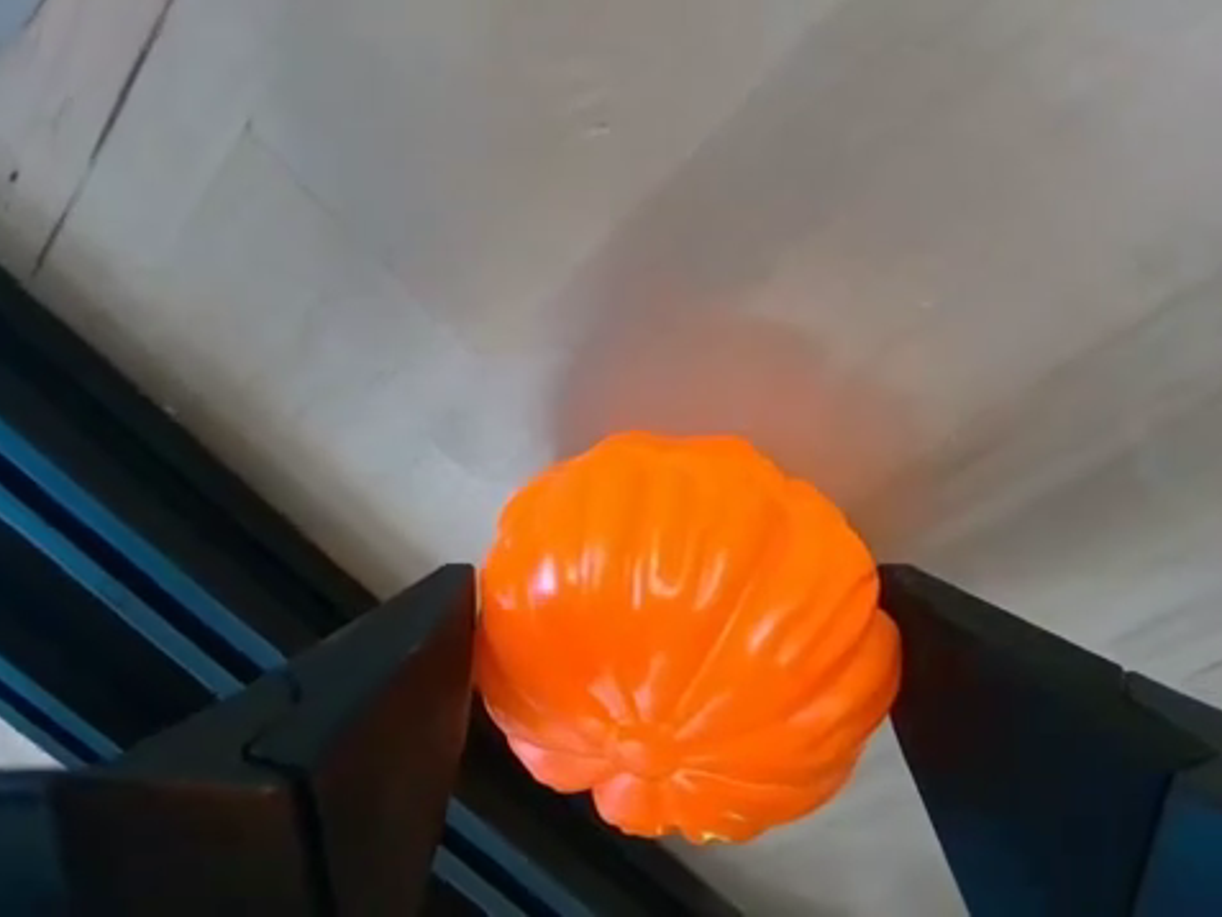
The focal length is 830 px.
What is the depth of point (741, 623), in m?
0.083
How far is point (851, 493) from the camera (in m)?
0.104
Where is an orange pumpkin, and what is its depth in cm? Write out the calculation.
Position in the image: (687, 672)
Endpoints: (501, 525), (862, 745)
Size in the image = √((862 - 501)² + (745 - 525)²) = 423 px
Physical size ≈ 4.5 cm
Depth = focal length · physical size / size in the image = 830 · 4.5 / 423 = 8.8 cm
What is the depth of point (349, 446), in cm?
12.1
